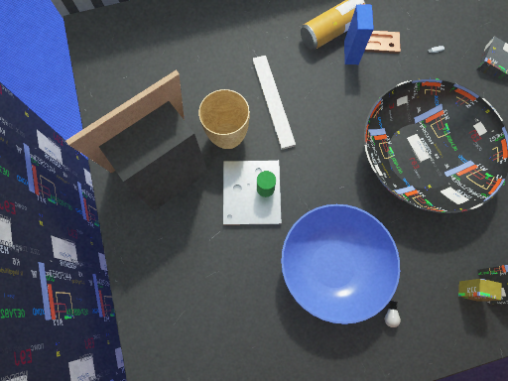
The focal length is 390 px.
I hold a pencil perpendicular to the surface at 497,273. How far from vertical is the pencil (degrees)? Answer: 64
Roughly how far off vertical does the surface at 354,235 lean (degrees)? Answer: 51
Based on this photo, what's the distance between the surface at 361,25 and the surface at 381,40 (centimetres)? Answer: 13
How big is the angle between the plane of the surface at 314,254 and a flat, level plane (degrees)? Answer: 6
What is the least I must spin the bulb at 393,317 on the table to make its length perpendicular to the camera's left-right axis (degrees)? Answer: 10
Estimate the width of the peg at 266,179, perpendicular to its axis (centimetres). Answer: 3
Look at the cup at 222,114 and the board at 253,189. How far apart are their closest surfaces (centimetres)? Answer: 2
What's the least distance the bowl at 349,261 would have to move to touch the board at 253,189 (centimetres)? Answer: 4
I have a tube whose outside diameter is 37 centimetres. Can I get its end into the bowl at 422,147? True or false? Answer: False.
